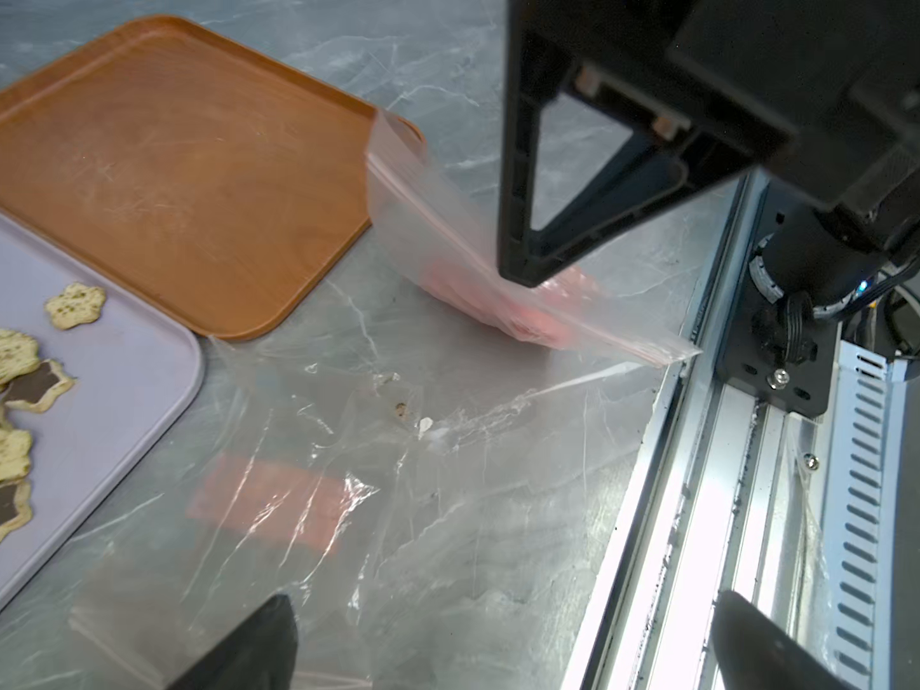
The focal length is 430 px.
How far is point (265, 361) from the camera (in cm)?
26.4
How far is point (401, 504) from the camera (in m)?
0.235
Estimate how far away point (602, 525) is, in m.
0.239
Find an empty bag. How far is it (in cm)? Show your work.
Position in the image: (318, 487)
Edge pixels: (120, 523), (374, 575)
Size in pixels = √((374 − 120)² + (575 − 523)²) = 259 px
Real size ≈ 13.3 cm
Distance from the camera = focal length × real size ÷ size in pixels = 430 × 13.3 ÷ 259 = 22.1 cm
